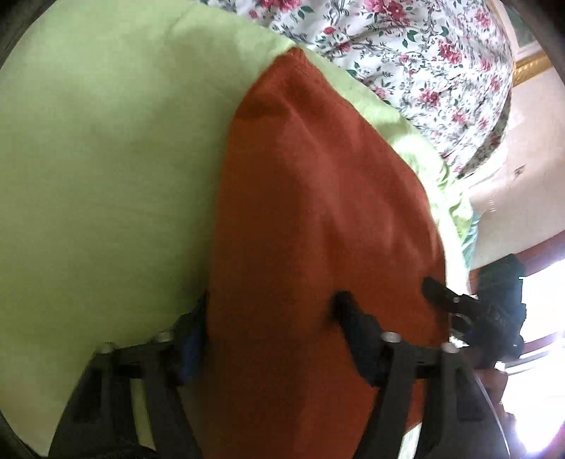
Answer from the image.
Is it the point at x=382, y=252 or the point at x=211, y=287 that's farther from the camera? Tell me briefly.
The point at x=382, y=252, I'd say.
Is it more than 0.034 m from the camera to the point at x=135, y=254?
Yes
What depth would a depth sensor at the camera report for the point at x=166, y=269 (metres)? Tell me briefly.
0.091 m, roughly.
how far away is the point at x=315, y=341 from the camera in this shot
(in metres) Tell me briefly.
The depth is 0.097 m.
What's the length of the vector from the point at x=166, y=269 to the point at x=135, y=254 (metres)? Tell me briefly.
Approximately 0.017 m.
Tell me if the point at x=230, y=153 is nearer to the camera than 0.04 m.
No
